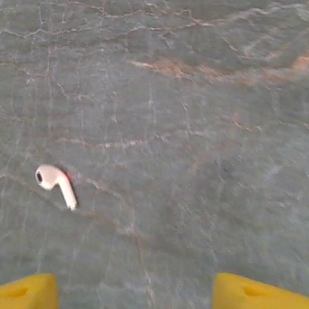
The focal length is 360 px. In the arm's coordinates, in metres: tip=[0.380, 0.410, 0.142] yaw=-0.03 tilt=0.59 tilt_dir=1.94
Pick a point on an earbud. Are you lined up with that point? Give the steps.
Earbud: at (53, 177)
Spot straight below the gripper: (185, 233)
Error right in the image ≈ -0.080 m
Error up in the image ≈ 0.034 m
Image right, in the arm's axes = (cos(yaw), sin(yaw)) = (cos(-0.03), sin(-0.03)) = (1.000, -0.030)
Image up, in the arm's axes = (-sin(yaw), cos(yaw)) = (0.030, 1.000)
Move = error right * image right + error up * image up = -0.080 * (1.000, -0.030) + 0.034 * (0.030, 1.000) = (-0.079, 0.036) m
Target = tip + move = (0.380, 0.410) + (-0.079, 0.036) = (0.301, 0.446) m
Distance to move = sqrt((-0.079)^2 + 0.036^2) = 0.087 m
Lined up (within 0.02 m)? 0.087 >= 0.02, so no
